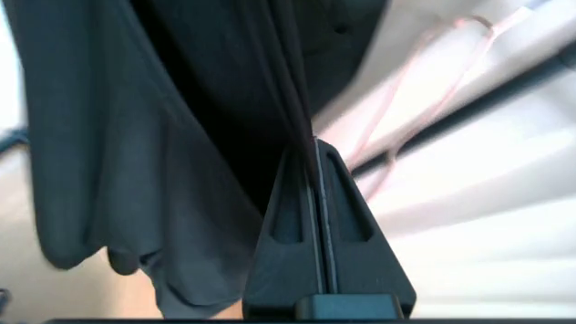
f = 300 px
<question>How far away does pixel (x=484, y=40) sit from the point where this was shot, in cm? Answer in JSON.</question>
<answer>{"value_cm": 45}</answer>
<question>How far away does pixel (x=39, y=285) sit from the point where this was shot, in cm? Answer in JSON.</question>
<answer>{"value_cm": 84}</answer>
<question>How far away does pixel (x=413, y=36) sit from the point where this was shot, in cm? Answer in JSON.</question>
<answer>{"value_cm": 50}</answer>
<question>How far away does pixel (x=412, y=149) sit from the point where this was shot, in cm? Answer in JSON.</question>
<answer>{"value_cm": 69}</answer>
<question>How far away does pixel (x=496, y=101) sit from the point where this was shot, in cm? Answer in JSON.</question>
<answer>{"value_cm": 52}</answer>
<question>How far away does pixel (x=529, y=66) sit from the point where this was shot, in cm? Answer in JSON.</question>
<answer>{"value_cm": 46}</answer>
